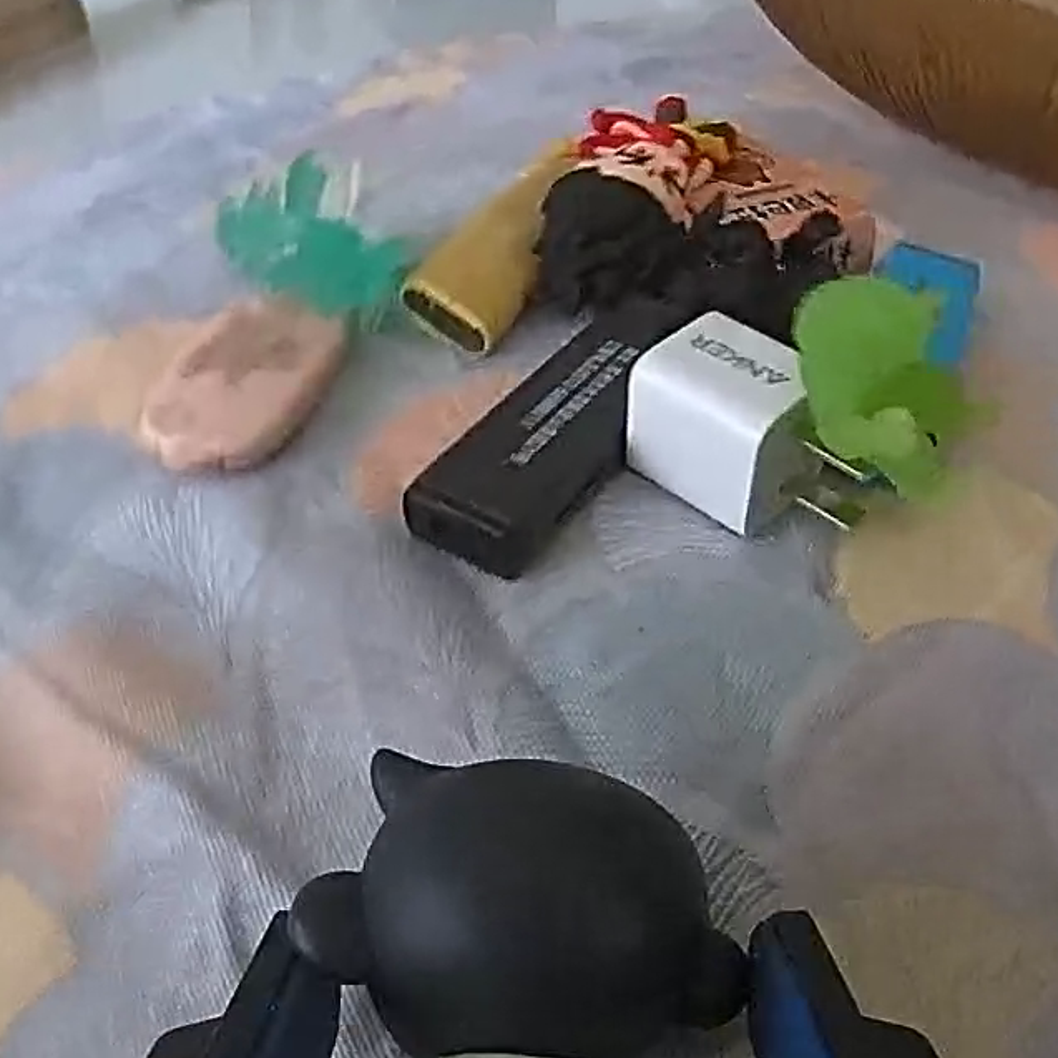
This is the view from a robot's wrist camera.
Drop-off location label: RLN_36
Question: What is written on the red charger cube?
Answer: The charger cube is white, not red, and it says ANKER.

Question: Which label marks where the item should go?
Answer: RLN_36

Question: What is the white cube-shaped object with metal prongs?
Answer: A wall charger

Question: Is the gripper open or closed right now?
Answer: The gripper is partly open, with its jaws apart on either side of a black object.

